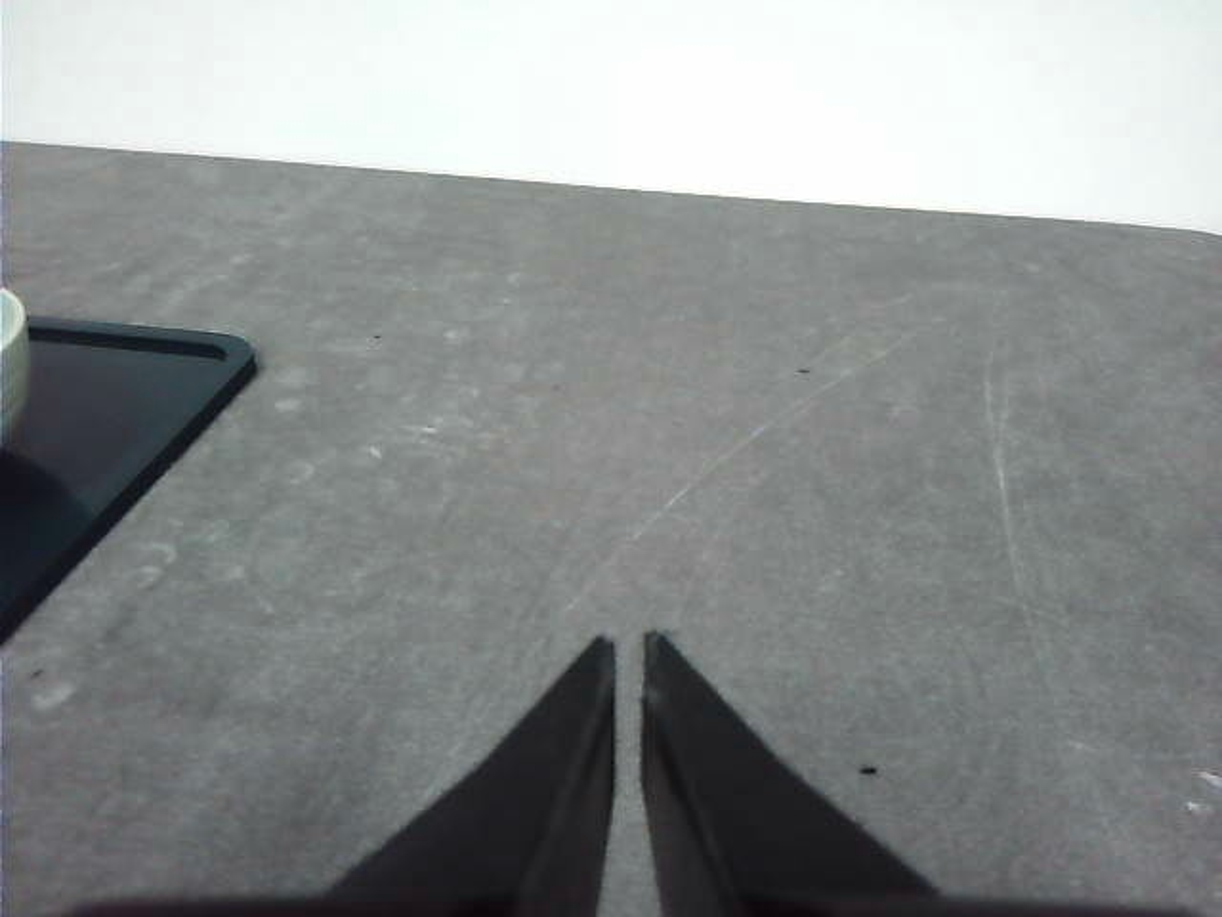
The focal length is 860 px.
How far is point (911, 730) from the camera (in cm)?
26.4
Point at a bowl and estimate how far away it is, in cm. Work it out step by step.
Pixel: (14, 342)
Endpoints: (14, 295), (14, 428)
Span in pixels = 428 - 295 = 133 px
Real span: about 4.9 cm
Depth = focal length * real span / span in pixels = 860 * 4.9 / 133 = 31.7 cm
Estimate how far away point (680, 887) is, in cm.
9.0
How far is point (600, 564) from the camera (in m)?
0.32
